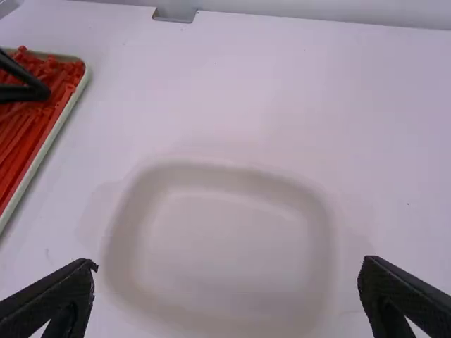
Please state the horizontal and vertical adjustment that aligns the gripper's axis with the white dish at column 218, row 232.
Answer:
0.009 metres to the left; 0.093 metres down.
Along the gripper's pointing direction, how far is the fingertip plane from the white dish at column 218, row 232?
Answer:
0.142 metres.
